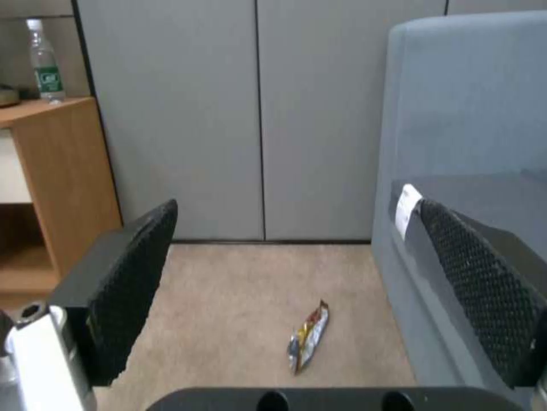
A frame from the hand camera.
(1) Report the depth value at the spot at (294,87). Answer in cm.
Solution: 89.5 cm
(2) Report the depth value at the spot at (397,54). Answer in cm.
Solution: 74.7 cm
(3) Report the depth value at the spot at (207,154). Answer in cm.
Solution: 99.4 cm
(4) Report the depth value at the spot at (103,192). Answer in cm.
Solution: 99.9 cm
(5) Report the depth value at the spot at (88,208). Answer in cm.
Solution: 92.2 cm
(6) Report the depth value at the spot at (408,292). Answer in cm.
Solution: 64.6 cm
